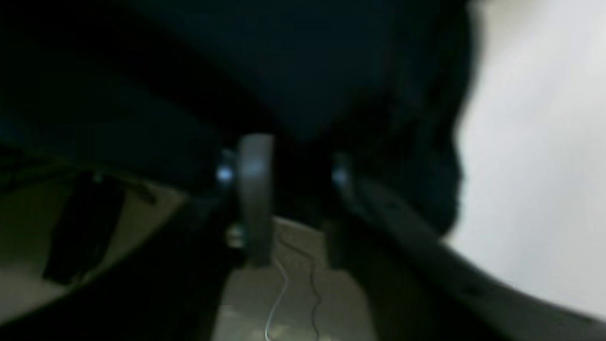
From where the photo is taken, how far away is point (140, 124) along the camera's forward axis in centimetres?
11.3

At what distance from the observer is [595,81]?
0.198m

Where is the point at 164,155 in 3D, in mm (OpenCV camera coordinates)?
(-52, -6, 115)

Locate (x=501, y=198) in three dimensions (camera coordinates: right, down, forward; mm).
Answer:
(122, 17, 195)

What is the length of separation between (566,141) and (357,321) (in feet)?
3.328

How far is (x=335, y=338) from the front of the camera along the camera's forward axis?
1.048 meters

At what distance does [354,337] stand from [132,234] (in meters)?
0.796

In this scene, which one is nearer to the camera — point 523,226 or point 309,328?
point 523,226

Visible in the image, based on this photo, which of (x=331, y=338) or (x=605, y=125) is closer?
(x=605, y=125)

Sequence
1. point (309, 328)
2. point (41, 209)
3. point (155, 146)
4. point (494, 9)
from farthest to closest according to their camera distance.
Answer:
1. point (309, 328)
2. point (41, 209)
3. point (494, 9)
4. point (155, 146)

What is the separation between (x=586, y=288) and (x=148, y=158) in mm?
300

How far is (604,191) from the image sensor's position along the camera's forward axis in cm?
21.4

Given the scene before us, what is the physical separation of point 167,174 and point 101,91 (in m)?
0.037

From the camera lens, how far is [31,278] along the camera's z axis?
79.8 cm

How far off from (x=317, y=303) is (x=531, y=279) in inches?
34.74

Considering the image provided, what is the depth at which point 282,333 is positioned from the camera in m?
0.998

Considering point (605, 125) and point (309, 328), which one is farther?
point (309, 328)

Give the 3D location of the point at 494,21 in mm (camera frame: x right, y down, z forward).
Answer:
(104, -81, 175)

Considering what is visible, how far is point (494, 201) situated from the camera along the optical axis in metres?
0.194

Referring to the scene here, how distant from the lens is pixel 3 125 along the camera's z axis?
4.12 inches

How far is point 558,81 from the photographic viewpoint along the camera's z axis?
0.627 ft

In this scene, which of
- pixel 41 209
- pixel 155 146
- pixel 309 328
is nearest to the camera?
pixel 155 146

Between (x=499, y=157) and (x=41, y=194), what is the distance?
3.225 feet
